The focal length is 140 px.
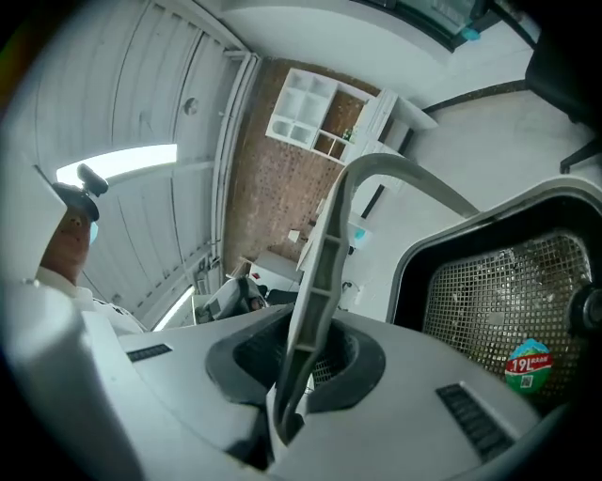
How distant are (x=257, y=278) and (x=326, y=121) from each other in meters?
2.854

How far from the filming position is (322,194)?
7.341ft

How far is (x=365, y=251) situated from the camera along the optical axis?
5.985 feet

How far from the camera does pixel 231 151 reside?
77.10 inches

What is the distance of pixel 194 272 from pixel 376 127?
4141 mm

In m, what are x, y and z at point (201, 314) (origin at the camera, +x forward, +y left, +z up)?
(0.195, 0.170, -0.131)

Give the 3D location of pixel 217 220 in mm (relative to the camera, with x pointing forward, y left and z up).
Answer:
(2467, 1599, 328)

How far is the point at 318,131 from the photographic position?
5.040ft

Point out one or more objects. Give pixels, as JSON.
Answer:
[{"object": "mesh wall", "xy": [489, 292]}, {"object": "handle", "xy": [324, 255]}]

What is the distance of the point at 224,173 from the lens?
2.065 m

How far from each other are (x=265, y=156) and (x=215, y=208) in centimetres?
123.1

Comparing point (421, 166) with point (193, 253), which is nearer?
point (421, 166)

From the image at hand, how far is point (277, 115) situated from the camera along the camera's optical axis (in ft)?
4.882

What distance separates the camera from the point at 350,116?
1574 mm

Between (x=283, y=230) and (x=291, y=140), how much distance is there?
61.45 inches

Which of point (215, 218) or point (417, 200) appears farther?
point (215, 218)

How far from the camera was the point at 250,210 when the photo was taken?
8.461 ft

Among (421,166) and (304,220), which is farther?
(304,220)
